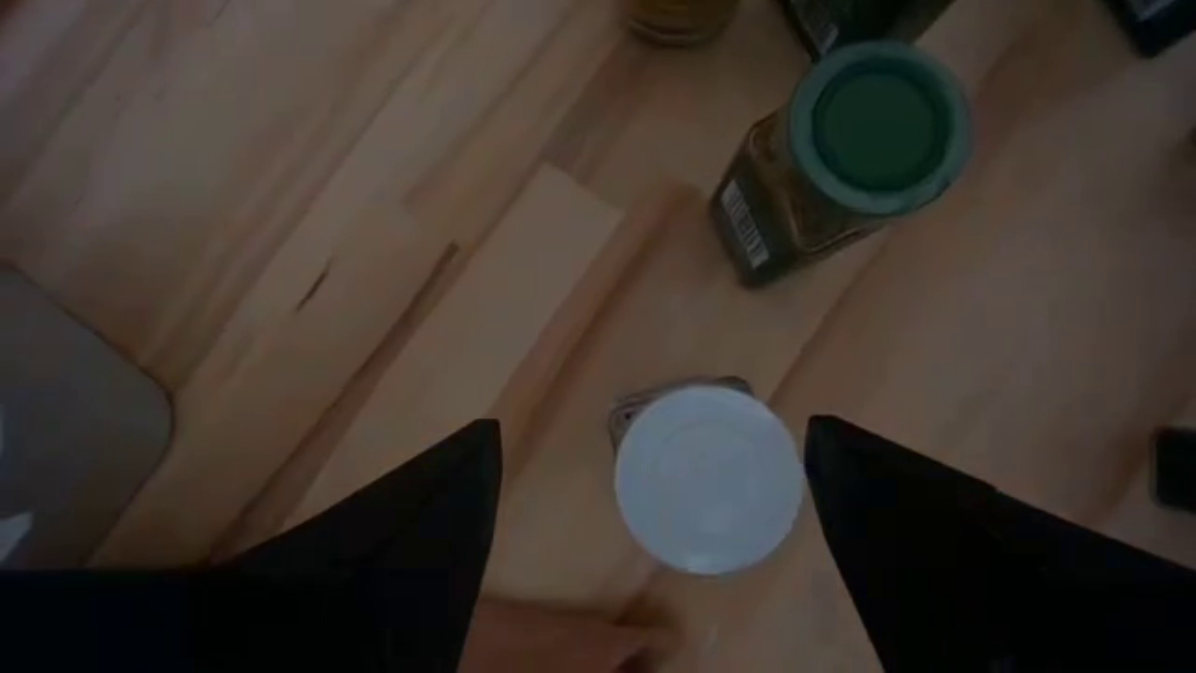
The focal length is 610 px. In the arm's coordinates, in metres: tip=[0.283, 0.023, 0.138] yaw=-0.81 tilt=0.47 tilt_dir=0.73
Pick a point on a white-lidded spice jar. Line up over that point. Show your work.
White-lidded spice jar: at (707, 475)
Where the gripper would land: (644, 439)
Gap right in the picture ≈ 0.014 m
Gap up in the picture ≈ -0.009 m
Picture right, in the arm's axes = (cos(yaw), sin(yaw)) = (cos(-0.81), sin(-0.81)) = (0.689, -0.724)
Picture up, in the arm's axes = (-sin(yaw), cos(yaw)) = (0.724, 0.689)
Move = gap right × picture right + gap up × picture up = 0.014 × (0.689, -0.724) + (-0.009) × (0.724, 0.689) = (0.003, -0.016) m
New position = tip + move = (0.283, 0.023) + (0.003, -0.016) = (0.286, 0.007) m
Distance to move = √(0.003² + (-0.016)²) = 0.016 m
Lined up to begin with (within 0.02 m)? 0.016 < 0.02, so yes
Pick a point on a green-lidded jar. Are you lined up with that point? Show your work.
Green-lidded jar: at (875, 122)
Where the gripper would land: (644, 439)
Gap right in the picture ≈ 0.059 m
Gap up in the picture ≈ 0.078 m
Picture right, in the arm's axes = (cos(yaw), sin(yaw)) = (cos(-0.81), sin(-0.81)) = (0.689, -0.724)
Picture up, in the arm's axes = (-sin(yaw), cos(yaw)) = (0.724, 0.689)
Move = gap right × picture right + gap up × picture up = 0.059 × (0.689, -0.724) + 0.078 × (0.724, 0.689) = (0.097, 0.011) m
New position = tip + move = (0.283, 0.023) + (0.097, 0.011) = (0.380, 0.034) m
Distance to move = √(0.097² + 0.011²) = 0.098 m
Lined up (within 0.02 m)? 0.098 ≥ 0.02, so no
